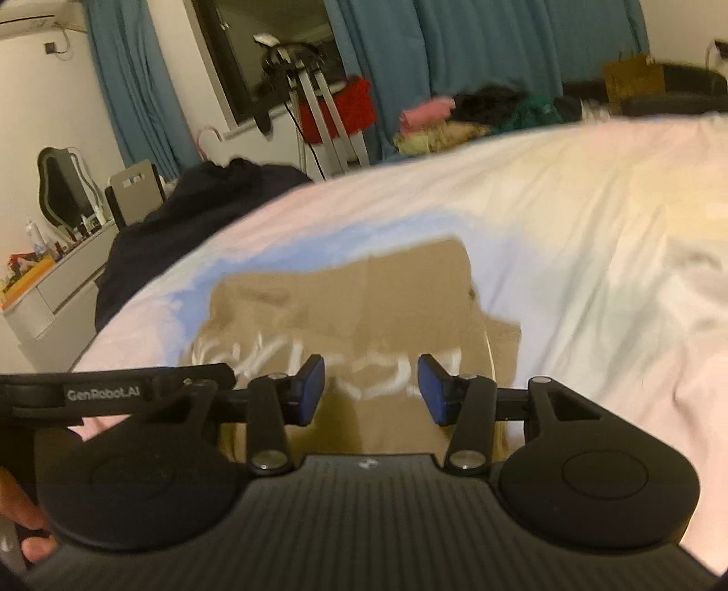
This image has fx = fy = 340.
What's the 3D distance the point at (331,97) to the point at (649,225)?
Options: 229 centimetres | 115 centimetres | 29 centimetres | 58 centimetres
115 centimetres
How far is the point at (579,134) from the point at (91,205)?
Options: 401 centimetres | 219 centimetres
219 centimetres
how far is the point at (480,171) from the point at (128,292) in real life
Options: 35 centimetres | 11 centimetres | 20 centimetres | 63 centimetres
63 centimetres
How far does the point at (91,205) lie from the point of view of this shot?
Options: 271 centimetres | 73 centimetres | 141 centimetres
141 centimetres
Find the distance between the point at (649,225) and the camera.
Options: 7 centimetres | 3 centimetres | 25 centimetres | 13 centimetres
25 centimetres
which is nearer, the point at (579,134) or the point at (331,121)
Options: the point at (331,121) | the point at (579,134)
the point at (579,134)
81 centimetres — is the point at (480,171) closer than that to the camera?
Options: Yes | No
Yes
